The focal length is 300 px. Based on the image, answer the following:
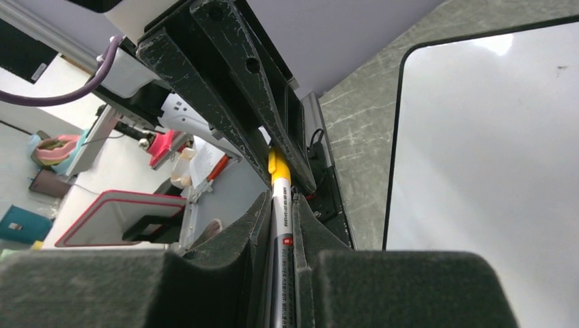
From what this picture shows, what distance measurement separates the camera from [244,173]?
857 millimetres

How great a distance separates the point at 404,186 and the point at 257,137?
23.8 centimetres

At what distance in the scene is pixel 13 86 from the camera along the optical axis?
255.0 cm

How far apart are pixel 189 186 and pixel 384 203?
2.633ft

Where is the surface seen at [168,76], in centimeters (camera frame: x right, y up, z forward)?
(-7.3, 5.0, 17.0)

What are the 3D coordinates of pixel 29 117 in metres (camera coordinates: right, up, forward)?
(-2.375, 0.406, 2.624)

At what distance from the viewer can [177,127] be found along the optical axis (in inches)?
20.33

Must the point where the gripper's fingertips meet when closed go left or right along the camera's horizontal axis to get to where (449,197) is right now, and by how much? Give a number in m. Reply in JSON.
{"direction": "right", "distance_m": 0.174}

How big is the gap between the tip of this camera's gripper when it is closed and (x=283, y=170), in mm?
24

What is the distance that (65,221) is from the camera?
2277 millimetres

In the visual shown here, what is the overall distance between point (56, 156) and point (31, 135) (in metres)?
0.378

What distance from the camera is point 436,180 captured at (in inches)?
13.01

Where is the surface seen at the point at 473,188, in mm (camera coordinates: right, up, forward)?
(182, -27, 300)

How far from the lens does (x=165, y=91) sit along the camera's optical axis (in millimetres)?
508

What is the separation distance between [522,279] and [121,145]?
9.478ft

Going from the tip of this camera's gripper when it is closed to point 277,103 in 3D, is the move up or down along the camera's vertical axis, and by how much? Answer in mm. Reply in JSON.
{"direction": "up", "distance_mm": 58}

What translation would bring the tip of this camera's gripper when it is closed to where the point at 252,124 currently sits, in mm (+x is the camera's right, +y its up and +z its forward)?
(-22, 44, 44)

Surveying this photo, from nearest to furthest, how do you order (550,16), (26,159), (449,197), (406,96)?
1. (449,197)
2. (406,96)
3. (550,16)
4. (26,159)

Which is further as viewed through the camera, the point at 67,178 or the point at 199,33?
the point at 67,178

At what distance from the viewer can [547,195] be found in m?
0.251

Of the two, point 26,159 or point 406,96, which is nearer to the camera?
point 406,96

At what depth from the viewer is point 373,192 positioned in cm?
51.8

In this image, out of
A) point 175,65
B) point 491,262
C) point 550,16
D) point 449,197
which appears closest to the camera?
point 175,65

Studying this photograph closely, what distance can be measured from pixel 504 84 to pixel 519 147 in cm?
6.0

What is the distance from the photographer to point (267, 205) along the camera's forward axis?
0.124m

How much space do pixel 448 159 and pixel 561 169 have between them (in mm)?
94

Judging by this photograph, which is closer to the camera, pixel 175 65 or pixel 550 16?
pixel 175 65
